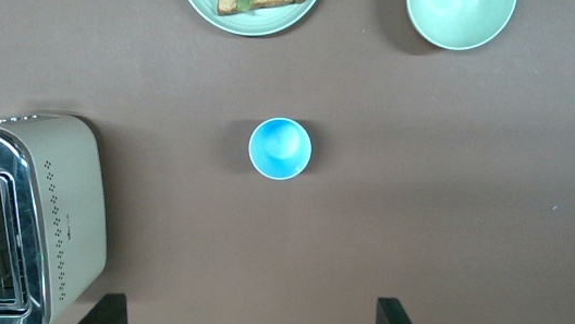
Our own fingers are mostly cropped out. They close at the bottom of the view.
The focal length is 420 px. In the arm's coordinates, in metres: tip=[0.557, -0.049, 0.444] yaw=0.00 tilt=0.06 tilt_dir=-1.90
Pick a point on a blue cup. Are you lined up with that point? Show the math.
Blue cup: at (279, 144)
Spot straight below the gripper: (277, 162)
Error right in the picture ≈ 0.003 m
Error up in the picture ≈ 0.024 m
Picture right, in the arm's axes = (cos(yaw), sin(yaw)) = (cos(0.00), sin(0.00)) = (1.000, 0.000)
Picture up, in the arm's axes = (-sin(yaw), cos(yaw)) = (0.000, 1.000)
Move = error right * picture right + error up * picture up = 0.003 * (1.000, 0.000) + 0.024 * (0.000, 1.000) = (0.003, 0.024) m
Target = tip + move = (0.557, -0.049) + (0.003, 0.024) = (0.560, -0.025) m
Length of the move = sqrt(0.003^2 + 0.024^2) = 0.024 m
Lined up (within 0.02 m)? 0.024 >= 0.02, so no
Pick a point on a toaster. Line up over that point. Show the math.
Toaster: at (20, 177)
Spot straight below the gripper: (277, 162)
Error right in the picture ≈ -0.264 m
Error up in the picture ≈ 0.011 m (measured parallel to the ground, though from here the point appears below the landing spot)
Picture right, in the arm's axes = (cos(yaw), sin(yaw)) = (cos(0.00), sin(0.00)) = (1.000, 0.000)
Picture up, in the arm's axes = (-sin(yaw), cos(yaw)) = (0.000, 1.000)
Move = error right * picture right + error up * picture up = -0.264 * (1.000, 0.000) + 0.011 * (0.000, 1.000) = (-0.264, 0.011) m
Target = tip + move = (0.557, -0.049) + (-0.264, 0.011) = (0.293, -0.038) m
Length of the move = sqrt((-0.264)^2 + 0.011^2) = 0.264 m
Lined up before the move (within 0.02 m)? 0.264 >= 0.02, so no
